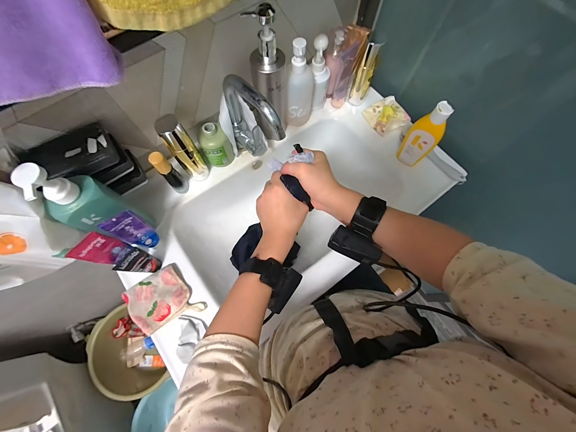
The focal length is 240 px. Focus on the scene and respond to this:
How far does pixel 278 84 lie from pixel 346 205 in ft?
1.04

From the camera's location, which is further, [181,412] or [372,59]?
[372,59]

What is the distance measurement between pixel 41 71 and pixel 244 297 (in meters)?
0.31

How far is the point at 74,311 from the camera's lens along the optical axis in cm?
101.8

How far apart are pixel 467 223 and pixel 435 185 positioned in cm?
29.9

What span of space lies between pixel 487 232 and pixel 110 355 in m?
1.59

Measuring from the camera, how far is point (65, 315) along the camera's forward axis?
3.284 feet

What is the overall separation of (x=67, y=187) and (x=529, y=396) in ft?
1.83

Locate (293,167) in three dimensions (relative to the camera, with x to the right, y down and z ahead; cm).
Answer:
(0.9, -7.2, 36.5)

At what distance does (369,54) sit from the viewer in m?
0.58

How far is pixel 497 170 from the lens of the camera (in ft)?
2.19

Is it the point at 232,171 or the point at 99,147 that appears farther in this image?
the point at 232,171

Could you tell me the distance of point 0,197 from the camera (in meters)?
0.33

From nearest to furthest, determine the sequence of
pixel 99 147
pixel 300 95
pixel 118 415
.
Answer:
pixel 99 147
pixel 300 95
pixel 118 415

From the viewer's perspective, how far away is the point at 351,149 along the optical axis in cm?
71.7

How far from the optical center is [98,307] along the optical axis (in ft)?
3.60

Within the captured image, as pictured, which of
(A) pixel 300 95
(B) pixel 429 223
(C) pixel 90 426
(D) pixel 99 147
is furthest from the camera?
(C) pixel 90 426

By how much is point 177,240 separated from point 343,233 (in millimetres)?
415

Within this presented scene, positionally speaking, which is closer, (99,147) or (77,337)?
(99,147)

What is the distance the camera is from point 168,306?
0.51 m

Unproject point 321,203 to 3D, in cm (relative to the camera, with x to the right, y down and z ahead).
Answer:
(5.1, -1.9, 37.1)

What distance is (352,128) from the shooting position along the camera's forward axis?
68.5 centimetres

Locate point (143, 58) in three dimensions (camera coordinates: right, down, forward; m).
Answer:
(-0.245, -0.267, 0.415)
